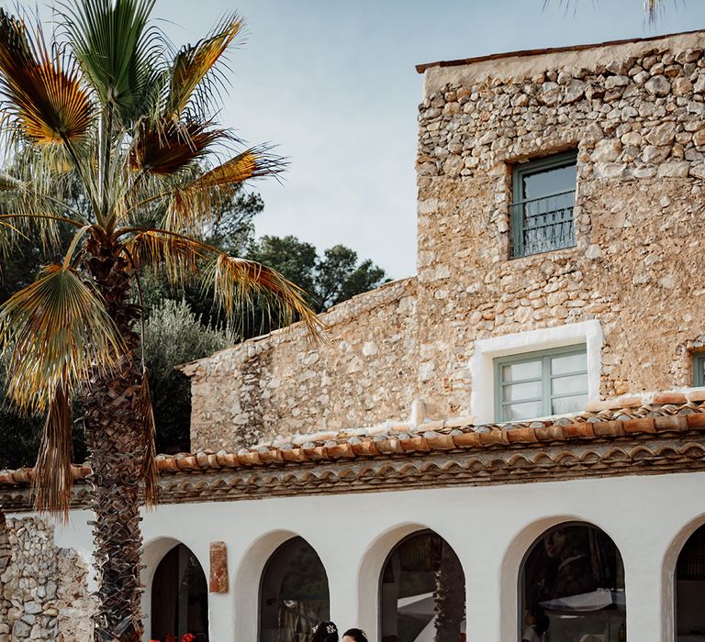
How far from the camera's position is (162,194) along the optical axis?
1041 centimetres

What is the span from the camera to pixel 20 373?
347 inches

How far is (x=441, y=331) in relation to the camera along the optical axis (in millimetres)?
14203

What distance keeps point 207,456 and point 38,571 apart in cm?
365

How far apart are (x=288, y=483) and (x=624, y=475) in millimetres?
3627

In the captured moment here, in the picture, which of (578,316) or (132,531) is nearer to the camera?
(132,531)

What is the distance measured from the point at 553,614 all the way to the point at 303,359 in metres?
6.68

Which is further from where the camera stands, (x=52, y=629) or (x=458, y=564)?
(x=52, y=629)

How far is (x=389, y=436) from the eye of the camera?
10.5 meters

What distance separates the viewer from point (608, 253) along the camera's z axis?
42.6 feet

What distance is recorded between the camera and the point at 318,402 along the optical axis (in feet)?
52.3

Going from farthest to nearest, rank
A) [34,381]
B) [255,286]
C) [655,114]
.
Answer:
[655,114] > [255,286] > [34,381]

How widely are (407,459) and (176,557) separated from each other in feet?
14.2

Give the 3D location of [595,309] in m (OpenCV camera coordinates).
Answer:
(2.80, -0.13, 12.94)

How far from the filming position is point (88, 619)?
13.4 metres

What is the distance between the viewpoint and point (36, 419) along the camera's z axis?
22.0 meters

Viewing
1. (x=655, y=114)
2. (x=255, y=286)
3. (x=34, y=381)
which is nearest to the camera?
(x=34, y=381)

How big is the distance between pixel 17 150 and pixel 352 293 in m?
22.0

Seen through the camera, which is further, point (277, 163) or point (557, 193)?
point (557, 193)

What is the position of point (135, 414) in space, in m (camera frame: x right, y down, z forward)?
(-1.99, 0.85, 10.26)

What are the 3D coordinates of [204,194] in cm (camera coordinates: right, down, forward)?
(-141, -120, 1064)

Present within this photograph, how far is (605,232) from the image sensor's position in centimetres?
1305

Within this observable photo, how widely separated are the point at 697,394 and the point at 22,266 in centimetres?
1926
